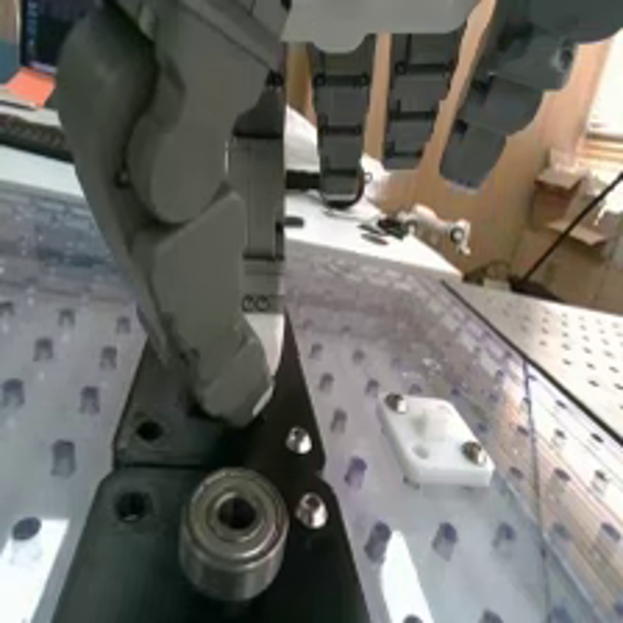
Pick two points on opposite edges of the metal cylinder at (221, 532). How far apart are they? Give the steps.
Actual span ≈ 2.2 cm
Edges: (182, 526), (284, 543)
Span in pixels = √((284 - 182)² + (543 - 526)²) = 103 px
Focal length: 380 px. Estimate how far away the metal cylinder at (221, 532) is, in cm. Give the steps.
Distance = focal length · actual span / span in pixels = 380 · 2.2 / 103 = 8.1 cm
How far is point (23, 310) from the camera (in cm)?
17.6
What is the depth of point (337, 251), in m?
0.672
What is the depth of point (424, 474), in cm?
14.5
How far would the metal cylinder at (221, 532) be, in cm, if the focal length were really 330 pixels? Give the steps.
Distance = focal length · actual span / span in pixels = 330 · 2.2 / 103 = 7.0 cm
